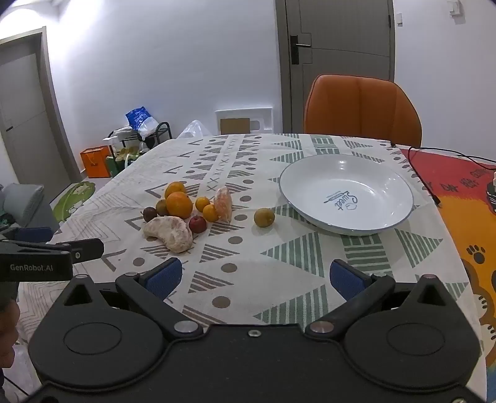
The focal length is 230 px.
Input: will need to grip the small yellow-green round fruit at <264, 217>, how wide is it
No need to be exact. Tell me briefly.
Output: It's about 28 mm across.
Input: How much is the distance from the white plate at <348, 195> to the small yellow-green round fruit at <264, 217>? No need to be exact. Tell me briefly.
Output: Just about 149 mm.
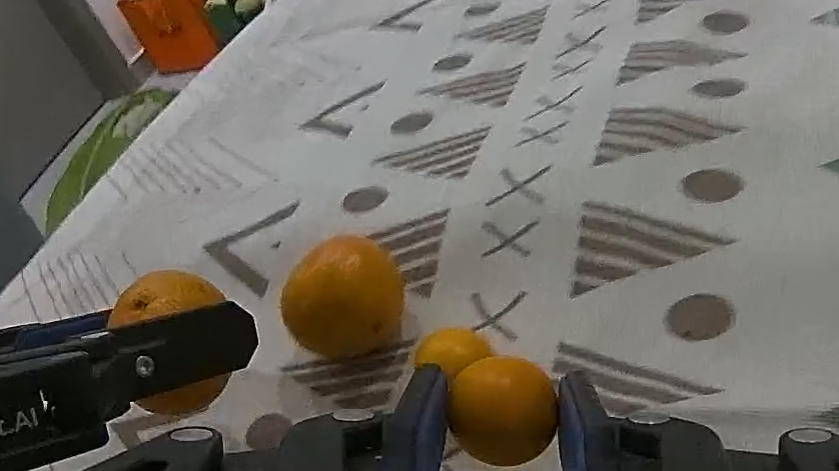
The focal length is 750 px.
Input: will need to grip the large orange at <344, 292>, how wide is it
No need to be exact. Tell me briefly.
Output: It's about 38 mm across.
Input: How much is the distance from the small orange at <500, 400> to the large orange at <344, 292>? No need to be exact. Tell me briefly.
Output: Just about 100 mm.
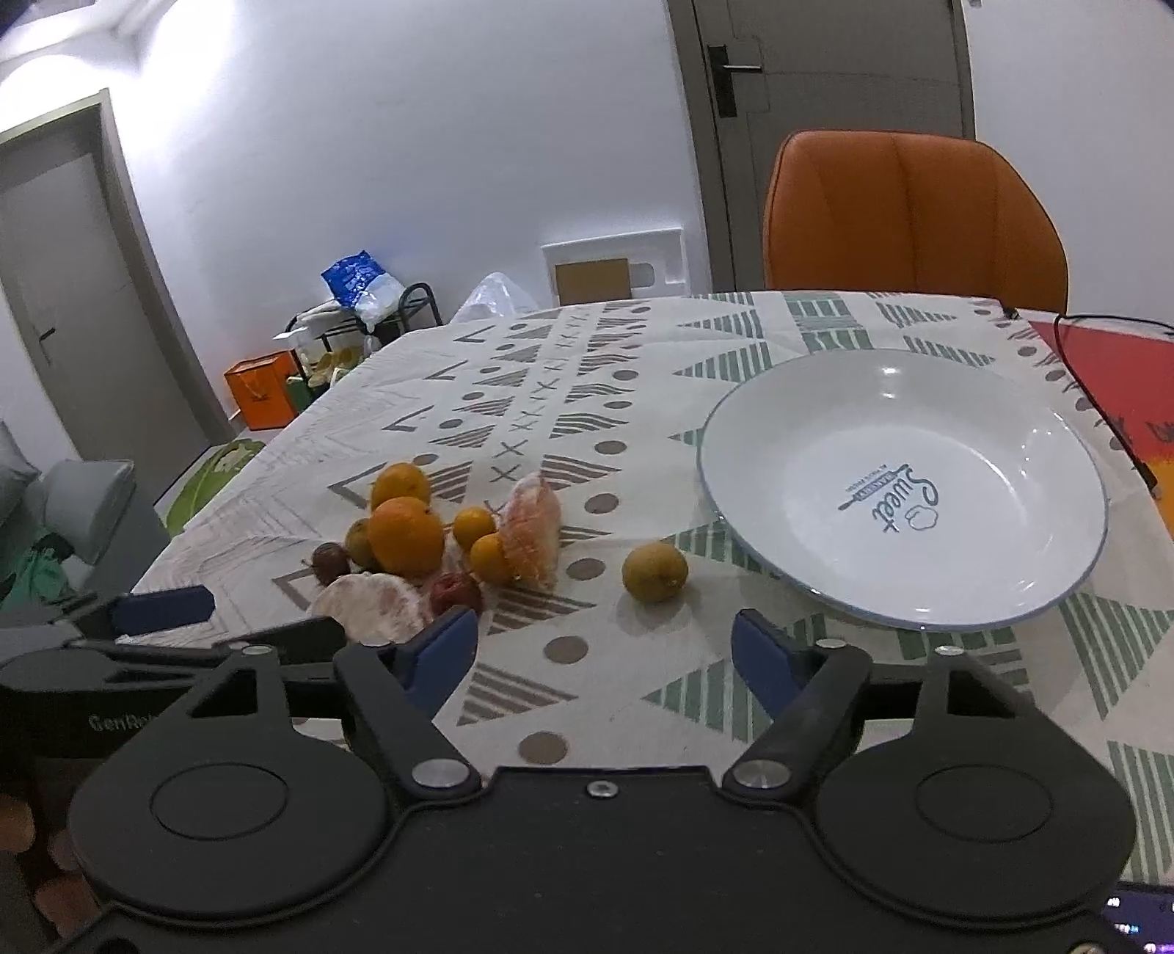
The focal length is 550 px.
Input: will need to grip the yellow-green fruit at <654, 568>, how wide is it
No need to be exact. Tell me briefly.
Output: It's about 28 mm across.
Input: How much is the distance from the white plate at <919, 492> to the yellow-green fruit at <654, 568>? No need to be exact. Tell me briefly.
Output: Just about 144 mm.
